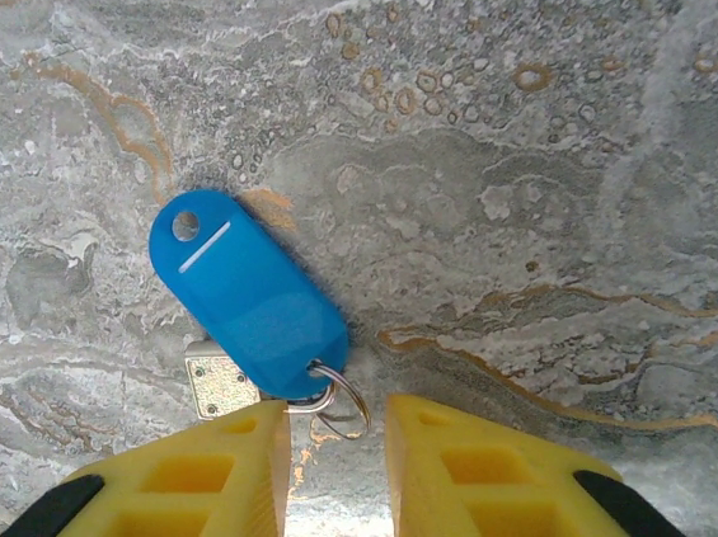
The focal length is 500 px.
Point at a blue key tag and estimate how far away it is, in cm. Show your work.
Pixel: (233, 277)
Endpoints: (165, 205), (329, 383)
Apparent span = sqrt((329 - 165)**2 + (383 - 205)**2) = 242 px
True span ~ 4.9 cm
Depth = focal length * true span / apparent span = 500 * 4.9 / 242 = 10.1 cm
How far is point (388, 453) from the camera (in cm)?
9.0
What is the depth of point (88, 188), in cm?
11.5
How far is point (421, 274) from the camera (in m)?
0.092
